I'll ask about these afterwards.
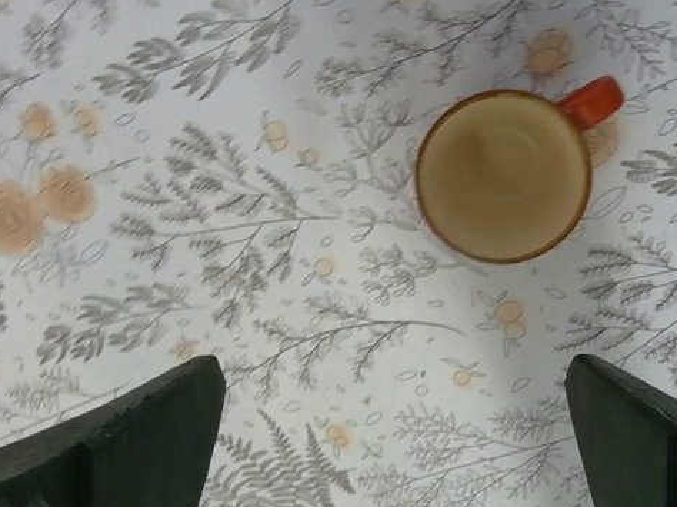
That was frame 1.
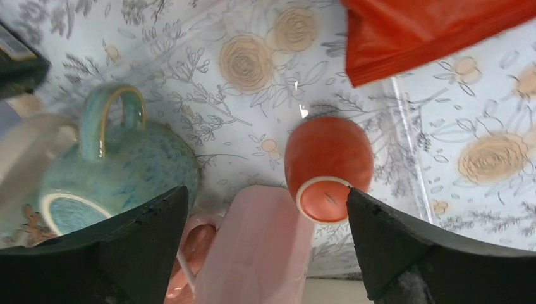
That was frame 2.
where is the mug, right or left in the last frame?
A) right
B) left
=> B)
